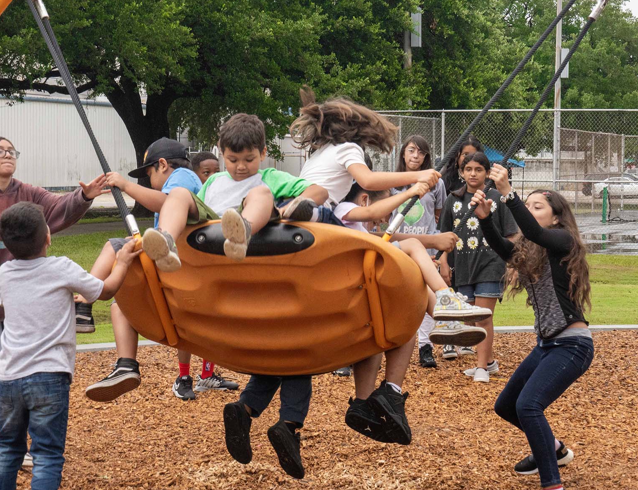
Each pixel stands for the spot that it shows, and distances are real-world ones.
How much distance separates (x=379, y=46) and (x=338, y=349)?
2321 centimetres

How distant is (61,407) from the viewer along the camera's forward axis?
386 cm

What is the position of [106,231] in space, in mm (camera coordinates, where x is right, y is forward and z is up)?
(-4885, 22384, 300)

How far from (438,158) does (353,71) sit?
719 centimetres

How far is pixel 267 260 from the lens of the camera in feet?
12.3

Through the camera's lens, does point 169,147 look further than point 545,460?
Yes

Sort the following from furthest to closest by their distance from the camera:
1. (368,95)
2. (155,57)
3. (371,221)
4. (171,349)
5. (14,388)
(368,95)
(155,57)
(171,349)
(371,221)
(14,388)

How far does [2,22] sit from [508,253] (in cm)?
1650

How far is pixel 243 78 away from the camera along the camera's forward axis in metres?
23.2

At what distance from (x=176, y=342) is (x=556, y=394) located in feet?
5.61

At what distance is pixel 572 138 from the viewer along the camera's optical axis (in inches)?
998

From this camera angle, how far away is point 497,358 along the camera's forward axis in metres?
8.13

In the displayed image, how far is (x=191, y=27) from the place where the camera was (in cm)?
2288

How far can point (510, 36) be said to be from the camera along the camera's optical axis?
62013mm

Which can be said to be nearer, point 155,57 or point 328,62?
point 155,57

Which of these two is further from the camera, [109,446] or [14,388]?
[109,446]

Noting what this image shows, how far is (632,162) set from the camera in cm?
2811

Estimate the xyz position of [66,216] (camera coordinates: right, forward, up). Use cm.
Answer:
(-130, 502, 15)

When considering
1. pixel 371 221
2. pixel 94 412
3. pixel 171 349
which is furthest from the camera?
pixel 171 349

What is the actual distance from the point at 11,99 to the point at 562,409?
25.1 meters

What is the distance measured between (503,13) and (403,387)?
2403 inches

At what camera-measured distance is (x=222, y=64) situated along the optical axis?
77.3 feet

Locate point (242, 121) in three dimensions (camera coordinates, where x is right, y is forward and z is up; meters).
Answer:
(-0.33, 4.16, 0.53)
